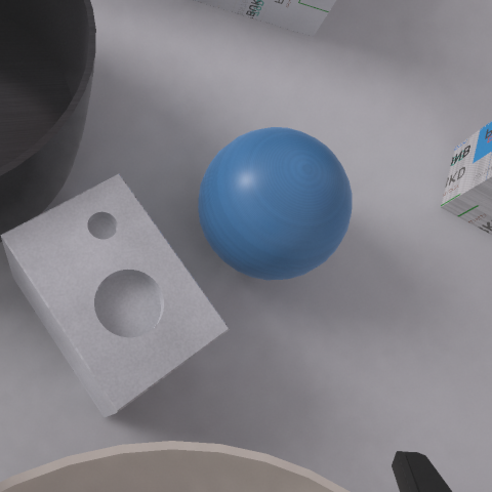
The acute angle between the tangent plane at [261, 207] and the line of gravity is 52 degrees.
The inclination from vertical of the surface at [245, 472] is 23 degrees.
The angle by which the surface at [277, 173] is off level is 23 degrees.
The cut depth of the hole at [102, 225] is 0.004 meters.
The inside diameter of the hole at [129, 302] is 0.020 meters.
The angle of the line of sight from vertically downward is 28 degrees.
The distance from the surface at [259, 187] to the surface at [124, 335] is 0.063 meters.
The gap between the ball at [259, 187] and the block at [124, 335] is 0.021 meters.
